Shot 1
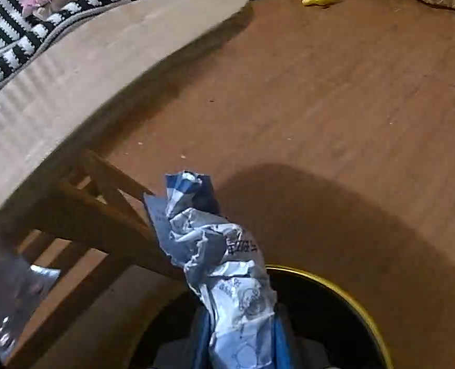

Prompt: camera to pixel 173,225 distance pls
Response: ~12.9 centimetres

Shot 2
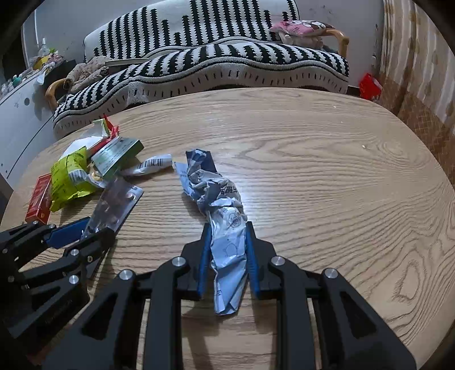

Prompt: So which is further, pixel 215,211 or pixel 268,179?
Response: pixel 268,179

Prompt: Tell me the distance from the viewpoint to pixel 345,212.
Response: ~13.3 centimetres

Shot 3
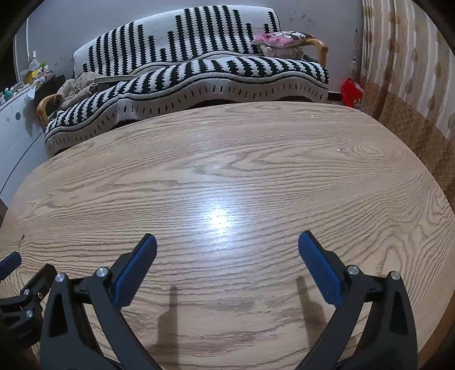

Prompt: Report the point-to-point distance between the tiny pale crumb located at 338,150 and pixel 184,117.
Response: ~29.3 centimetres

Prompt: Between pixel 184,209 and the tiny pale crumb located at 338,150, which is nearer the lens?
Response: pixel 184,209

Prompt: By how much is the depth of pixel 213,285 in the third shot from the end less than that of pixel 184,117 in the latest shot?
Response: 21.6 centimetres

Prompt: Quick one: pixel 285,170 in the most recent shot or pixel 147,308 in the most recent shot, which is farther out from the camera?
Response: pixel 285,170 in the most recent shot

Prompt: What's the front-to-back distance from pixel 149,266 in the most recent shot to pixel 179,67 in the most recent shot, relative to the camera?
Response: ~54.8 centimetres

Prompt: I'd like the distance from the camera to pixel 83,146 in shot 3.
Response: ~31.1 centimetres

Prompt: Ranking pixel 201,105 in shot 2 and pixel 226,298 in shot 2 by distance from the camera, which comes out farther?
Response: pixel 201,105 in shot 2

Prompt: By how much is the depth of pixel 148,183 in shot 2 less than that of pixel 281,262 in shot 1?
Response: 39.2 centimetres

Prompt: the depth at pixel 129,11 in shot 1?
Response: ~39.8 centimetres

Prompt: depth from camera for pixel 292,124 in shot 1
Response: ~80.6 centimetres

